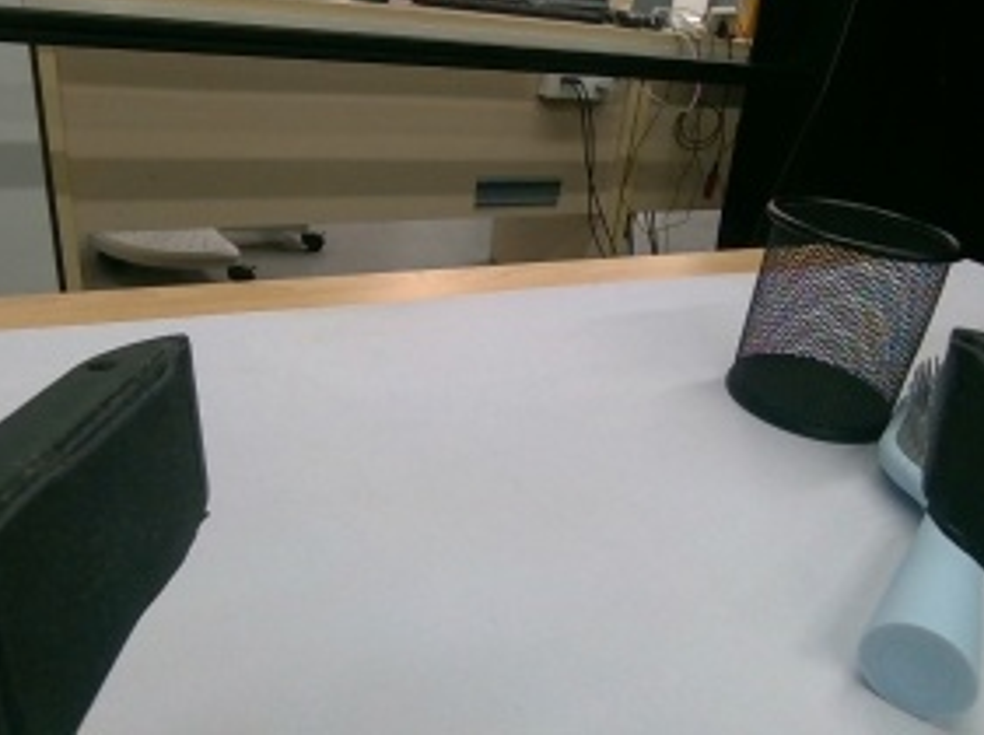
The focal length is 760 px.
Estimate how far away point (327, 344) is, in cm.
40.3
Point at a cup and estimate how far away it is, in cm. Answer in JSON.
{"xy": [838, 320], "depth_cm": 34.8}
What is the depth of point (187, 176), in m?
1.364
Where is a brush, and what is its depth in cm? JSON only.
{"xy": [926, 638], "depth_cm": 21.7}
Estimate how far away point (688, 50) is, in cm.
155.7
